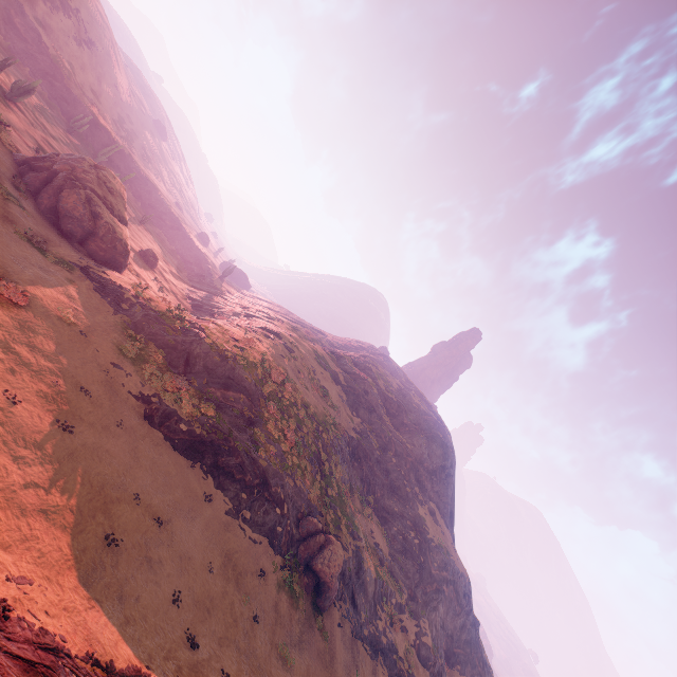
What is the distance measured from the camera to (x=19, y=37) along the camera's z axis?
47656 mm

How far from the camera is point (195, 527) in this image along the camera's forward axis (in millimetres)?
17422

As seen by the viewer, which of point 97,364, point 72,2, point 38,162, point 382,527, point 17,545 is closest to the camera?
point 17,545

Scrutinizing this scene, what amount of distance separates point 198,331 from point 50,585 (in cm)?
1918

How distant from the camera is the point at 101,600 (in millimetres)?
10586

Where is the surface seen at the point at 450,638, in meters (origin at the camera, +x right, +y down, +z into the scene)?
(13.50, 36.27, 40.94)

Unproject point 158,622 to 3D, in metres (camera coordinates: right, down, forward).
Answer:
(-6.38, 10.04, 11.97)

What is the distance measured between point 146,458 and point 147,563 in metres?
5.37

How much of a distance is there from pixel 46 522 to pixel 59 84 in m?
68.6

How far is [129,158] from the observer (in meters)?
63.7

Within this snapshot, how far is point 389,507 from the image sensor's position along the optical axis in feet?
137

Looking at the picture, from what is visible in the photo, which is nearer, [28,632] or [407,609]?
[28,632]

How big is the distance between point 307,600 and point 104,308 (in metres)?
23.2

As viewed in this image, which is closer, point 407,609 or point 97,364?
point 97,364

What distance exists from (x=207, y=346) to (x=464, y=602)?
45672mm

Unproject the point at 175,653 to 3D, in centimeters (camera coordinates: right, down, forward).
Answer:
(-560, 1078, 1159)

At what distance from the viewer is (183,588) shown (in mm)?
14148

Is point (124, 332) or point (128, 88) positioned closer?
point (124, 332)

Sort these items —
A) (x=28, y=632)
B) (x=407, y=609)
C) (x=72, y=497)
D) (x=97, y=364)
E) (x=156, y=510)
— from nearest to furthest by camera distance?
(x=28, y=632), (x=72, y=497), (x=156, y=510), (x=97, y=364), (x=407, y=609)

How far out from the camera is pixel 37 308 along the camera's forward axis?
16766 millimetres

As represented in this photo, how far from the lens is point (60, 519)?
36.8 feet

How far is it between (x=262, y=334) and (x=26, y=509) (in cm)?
2869

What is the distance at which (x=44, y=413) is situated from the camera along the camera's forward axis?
13.4 m
